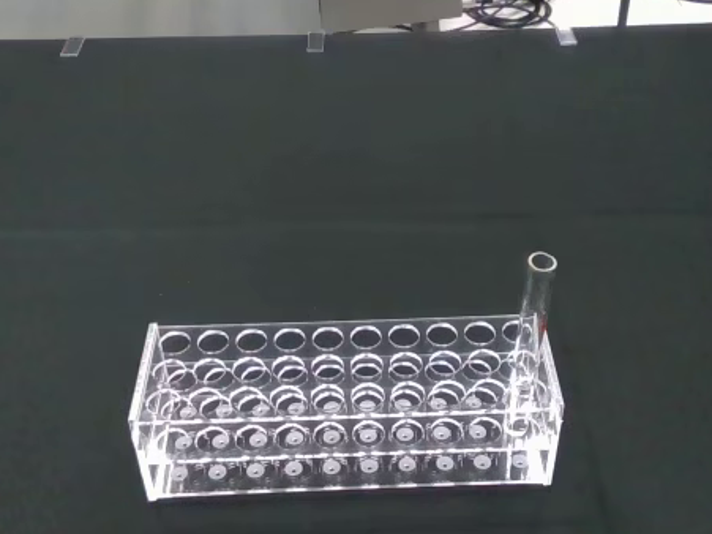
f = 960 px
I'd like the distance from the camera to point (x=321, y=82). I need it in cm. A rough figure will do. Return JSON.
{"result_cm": 98}

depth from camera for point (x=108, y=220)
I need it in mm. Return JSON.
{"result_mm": 808}

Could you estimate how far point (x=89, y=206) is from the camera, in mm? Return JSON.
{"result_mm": 822}

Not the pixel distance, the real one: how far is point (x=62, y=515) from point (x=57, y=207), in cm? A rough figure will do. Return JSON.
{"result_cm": 31}

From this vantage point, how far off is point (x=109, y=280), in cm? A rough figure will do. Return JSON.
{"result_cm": 75}

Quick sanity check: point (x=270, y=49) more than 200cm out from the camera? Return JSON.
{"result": false}

